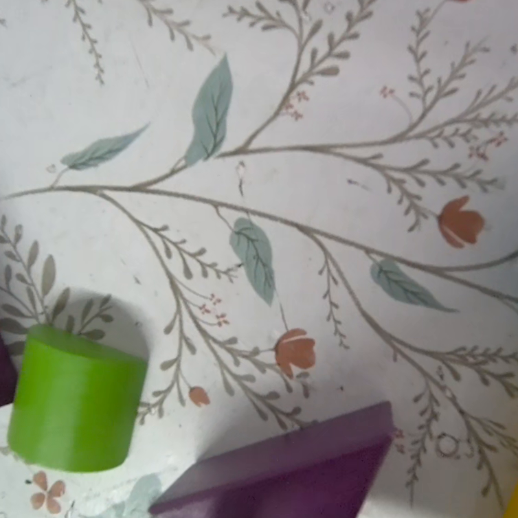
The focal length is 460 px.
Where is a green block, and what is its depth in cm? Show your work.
Location: (78, 386)
Endpoints: (16, 389), (136, 415)
Apparent span = √((136 - 16)² + (415 - 389)²) = 123 px
Real span ≈ 3.2 cm
Depth = focal length × real span / apparent span = 460 × 3.2 / 123 = 12.0 cm
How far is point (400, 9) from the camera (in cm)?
12.0
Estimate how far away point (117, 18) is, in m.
0.135
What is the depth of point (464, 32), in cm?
11.7
